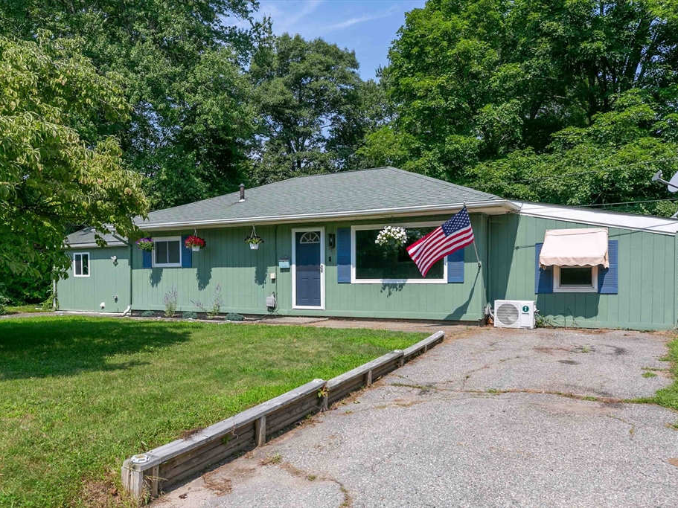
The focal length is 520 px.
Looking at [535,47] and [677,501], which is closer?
[677,501]

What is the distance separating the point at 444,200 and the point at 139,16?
1859cm

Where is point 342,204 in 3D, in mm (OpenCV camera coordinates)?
(84, -1079, 11367)

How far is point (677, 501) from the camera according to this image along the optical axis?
295cm

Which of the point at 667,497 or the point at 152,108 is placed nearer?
the point at 667,497

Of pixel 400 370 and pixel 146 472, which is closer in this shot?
pixel 146 472

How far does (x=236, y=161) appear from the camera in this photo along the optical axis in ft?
86.5

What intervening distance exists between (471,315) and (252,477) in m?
7.40

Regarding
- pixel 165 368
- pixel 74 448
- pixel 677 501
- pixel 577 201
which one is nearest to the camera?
pixel 677 501

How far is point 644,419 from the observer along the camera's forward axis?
173 inches

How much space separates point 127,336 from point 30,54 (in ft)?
15.0

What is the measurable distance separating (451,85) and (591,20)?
5336mm

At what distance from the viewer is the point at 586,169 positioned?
54.6 feet

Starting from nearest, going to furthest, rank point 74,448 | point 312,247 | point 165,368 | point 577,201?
1. point 74,448
2. point 165,368
3. point 312,247
4. point 577,201

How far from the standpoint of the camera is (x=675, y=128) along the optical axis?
16.6 m

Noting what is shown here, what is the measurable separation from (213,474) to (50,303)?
16.2 meters

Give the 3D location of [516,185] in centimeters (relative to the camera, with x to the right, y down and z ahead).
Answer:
(619, -239, 1804)

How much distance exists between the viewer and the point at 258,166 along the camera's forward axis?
30140 mm

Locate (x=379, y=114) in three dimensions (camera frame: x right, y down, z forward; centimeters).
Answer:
(241, -835, 3088)

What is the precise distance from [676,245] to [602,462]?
722cm

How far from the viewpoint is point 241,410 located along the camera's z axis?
431 cm

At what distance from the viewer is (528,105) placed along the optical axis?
21.4m

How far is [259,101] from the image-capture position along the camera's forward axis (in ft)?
99.8
